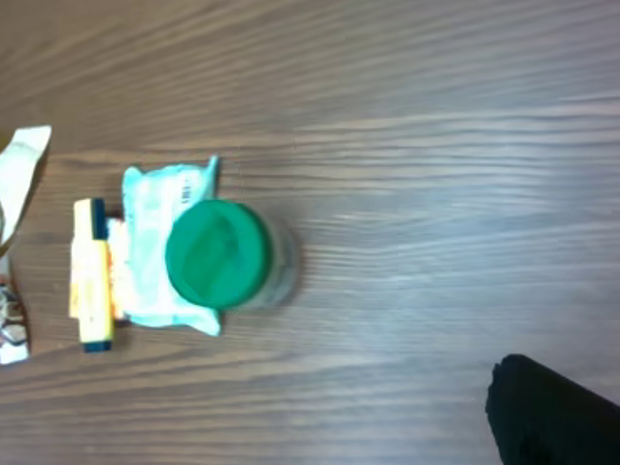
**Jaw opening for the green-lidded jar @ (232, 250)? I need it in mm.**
61 mm

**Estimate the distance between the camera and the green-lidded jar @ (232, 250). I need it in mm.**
318 mm

